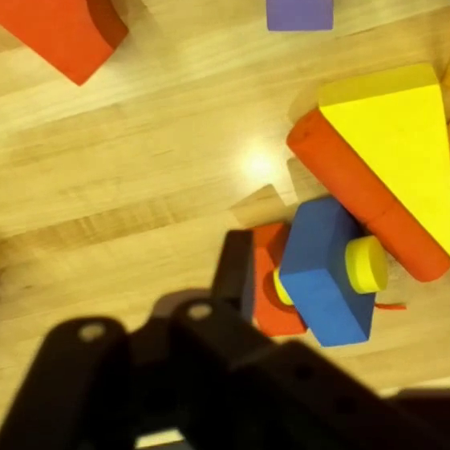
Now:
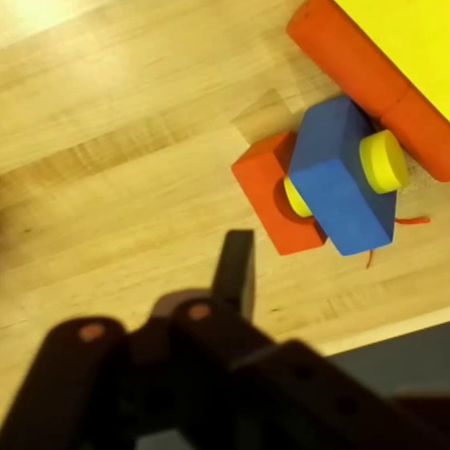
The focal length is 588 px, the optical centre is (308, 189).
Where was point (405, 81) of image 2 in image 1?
[391, 196]
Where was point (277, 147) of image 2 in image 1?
[269, 241]
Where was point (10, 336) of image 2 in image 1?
[0, 377]
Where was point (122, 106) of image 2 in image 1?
[128, 187]
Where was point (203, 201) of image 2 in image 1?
[196, 274]
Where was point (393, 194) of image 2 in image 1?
[372, 294]
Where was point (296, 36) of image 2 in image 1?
[295, 148]
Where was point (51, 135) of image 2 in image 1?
[59, 207]
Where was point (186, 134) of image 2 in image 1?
[186, 216]
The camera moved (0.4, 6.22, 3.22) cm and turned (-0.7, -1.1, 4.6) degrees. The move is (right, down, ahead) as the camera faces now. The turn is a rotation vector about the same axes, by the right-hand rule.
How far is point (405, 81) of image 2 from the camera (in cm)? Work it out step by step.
In image 1: (391, 196)
Lens distortion: small
With the camera's turn undone = (391, 196) rotated by (0.7, 1.1, -4.6) degrees = (403, 182)
Parallax in y = 182 - 81 = 101 px
Pixels from centre = 182 - 189 = -7 px
Depth = (focal length · move down - pixels from centre · move ahead) / parallax = (588 · 6.22 - (-7) · 3.22) / 101 = (3657.36 - (-22.54)) / 101 = 3679.9 / 101 = 36.4 cm
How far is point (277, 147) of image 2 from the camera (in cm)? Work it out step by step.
In image 1: (269, 241)
Lens distortion: small
With the camera's turn undone = (269, 241) rotated by (0.7, 1.1, -4.6) degrees = (284, 236)
Parallax in y = 236 - 147 = 89 px
Pixels from centre = 236 - 189 = 47 px
Depth = (focal length · move down - pixels from centre · move ahead) / parallax = (588 · 6.22 - 47 · 3.22) / 89 = (3657.36 - 151.34) / 89 = 3506.02 / 89 = 39.4 cm
